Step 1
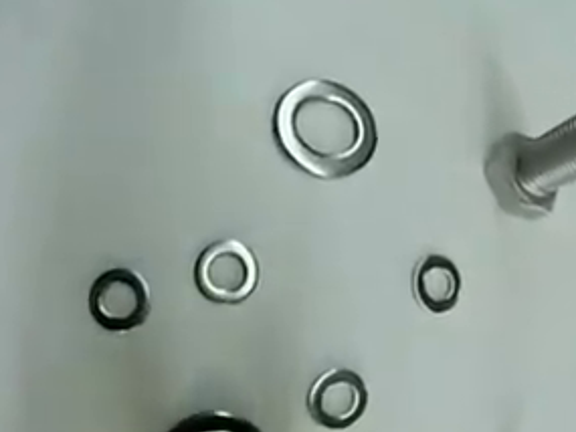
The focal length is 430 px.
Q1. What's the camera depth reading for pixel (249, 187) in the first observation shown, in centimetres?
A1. Around 13.5 cm.

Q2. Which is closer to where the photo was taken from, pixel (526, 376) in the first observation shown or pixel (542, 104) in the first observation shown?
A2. Pixel (526, 376) in the first observation shown.

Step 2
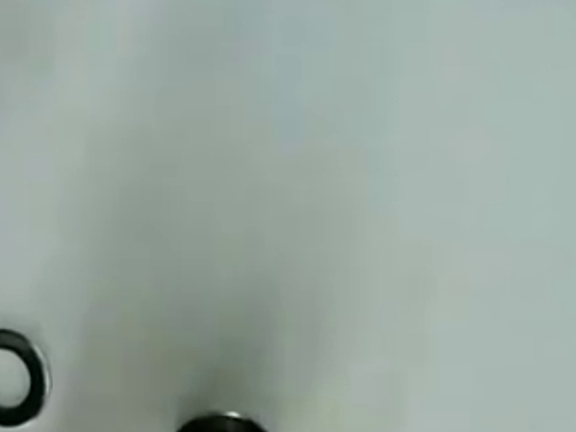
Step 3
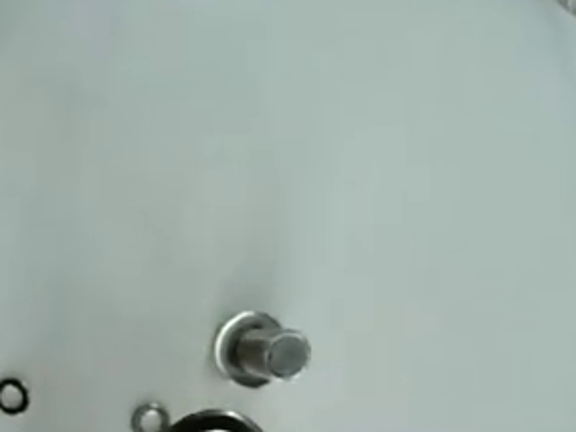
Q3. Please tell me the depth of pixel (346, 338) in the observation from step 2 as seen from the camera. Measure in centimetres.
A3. Around 14.1 cm.

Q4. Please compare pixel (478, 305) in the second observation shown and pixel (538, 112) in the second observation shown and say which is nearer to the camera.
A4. Pixel (478, 305) in the second observation shown is the nearer one.

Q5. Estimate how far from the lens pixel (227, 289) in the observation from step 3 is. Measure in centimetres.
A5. It's roughly 20.8 cm from the lens.

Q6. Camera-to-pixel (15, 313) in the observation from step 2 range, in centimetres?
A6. Roughly 12.3 cm.

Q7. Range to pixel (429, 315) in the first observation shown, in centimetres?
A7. Around 13.5 cm.

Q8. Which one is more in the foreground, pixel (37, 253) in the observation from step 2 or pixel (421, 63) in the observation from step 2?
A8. pixel (37, 253) in the observation from step 2

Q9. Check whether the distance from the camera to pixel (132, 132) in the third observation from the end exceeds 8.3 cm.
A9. yes

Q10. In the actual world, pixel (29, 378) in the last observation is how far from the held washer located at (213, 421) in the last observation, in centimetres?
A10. Roughly 11.5 cm.

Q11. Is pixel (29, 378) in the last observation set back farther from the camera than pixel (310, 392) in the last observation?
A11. no

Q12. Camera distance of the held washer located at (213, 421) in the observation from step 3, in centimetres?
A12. It's 11.3 cm away.

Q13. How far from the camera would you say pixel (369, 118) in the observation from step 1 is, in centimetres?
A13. About 14.8 cm from the camera.

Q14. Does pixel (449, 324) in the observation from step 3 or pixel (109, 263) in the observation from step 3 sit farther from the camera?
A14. Probably pixel (449, 324) in the observation from step 3.

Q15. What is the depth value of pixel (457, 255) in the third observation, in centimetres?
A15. That's 25.8 cm.

